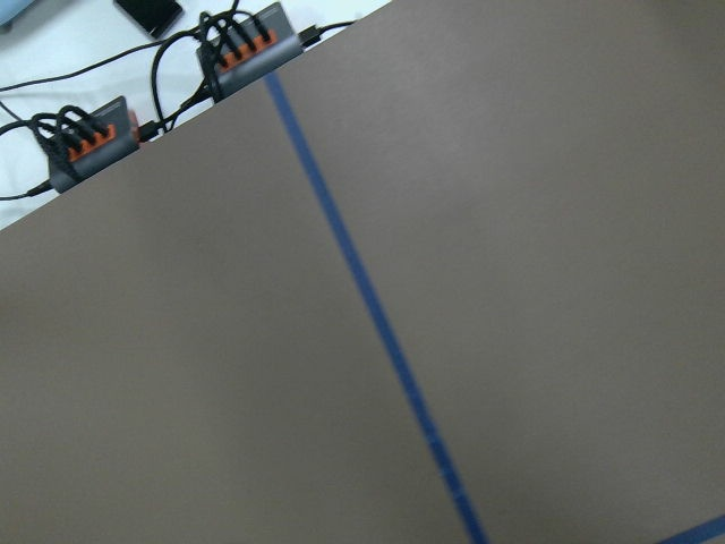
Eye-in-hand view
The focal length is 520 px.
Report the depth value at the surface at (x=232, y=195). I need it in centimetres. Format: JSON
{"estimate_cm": 38.4}

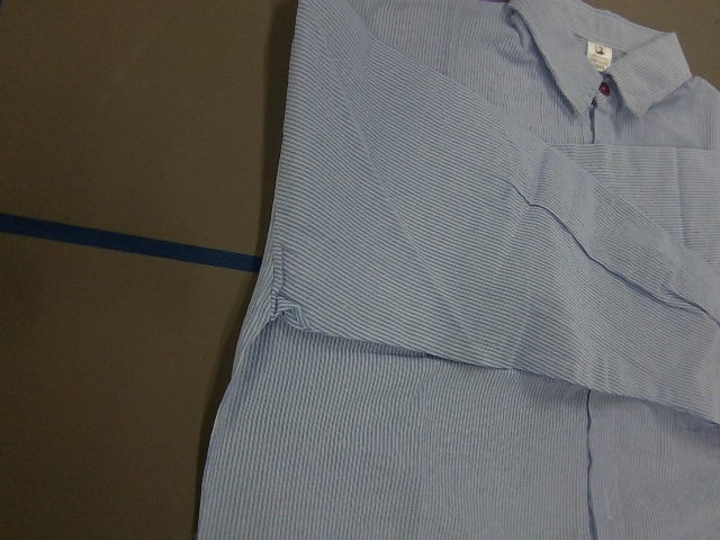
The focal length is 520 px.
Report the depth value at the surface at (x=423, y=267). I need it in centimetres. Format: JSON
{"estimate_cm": 34.8}

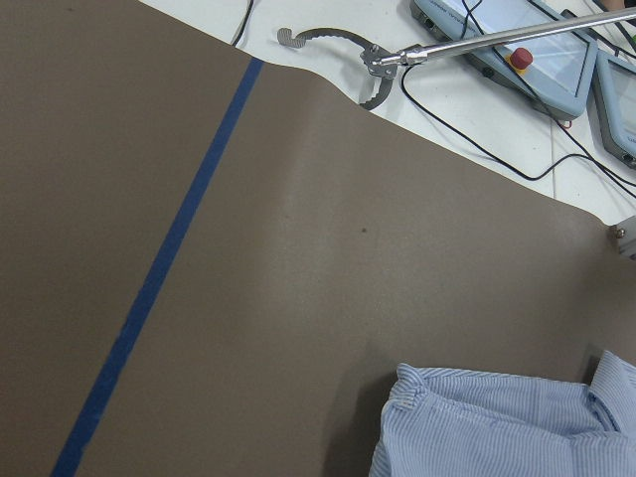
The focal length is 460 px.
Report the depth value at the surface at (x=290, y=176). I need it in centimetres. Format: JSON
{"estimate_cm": 33.8}

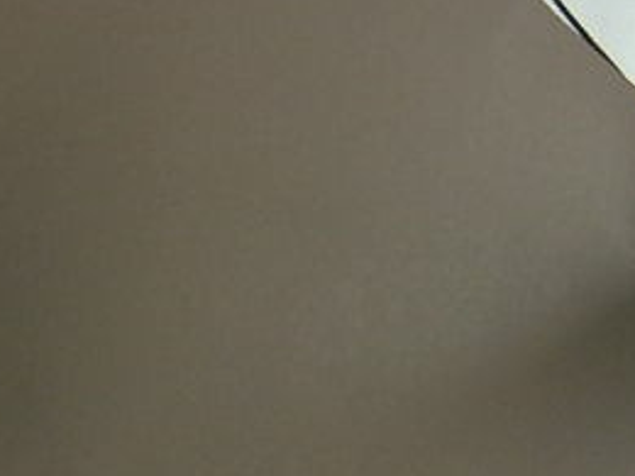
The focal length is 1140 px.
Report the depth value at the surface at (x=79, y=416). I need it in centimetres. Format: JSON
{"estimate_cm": 27.4}

